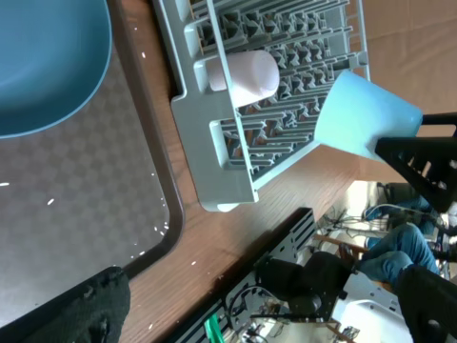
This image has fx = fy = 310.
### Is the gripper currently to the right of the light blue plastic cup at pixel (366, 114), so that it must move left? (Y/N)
N

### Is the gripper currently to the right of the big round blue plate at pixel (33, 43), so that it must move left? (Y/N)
Y

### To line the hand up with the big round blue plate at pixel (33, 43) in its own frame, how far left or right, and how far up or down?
left: 20.6 cm, up: 5.5 cm

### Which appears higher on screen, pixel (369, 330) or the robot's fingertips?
the robot's fingertips

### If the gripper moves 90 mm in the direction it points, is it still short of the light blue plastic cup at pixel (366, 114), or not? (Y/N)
Y

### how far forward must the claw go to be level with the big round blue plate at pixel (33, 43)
approximately 22.8 cm

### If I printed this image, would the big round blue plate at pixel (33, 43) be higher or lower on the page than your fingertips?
higher

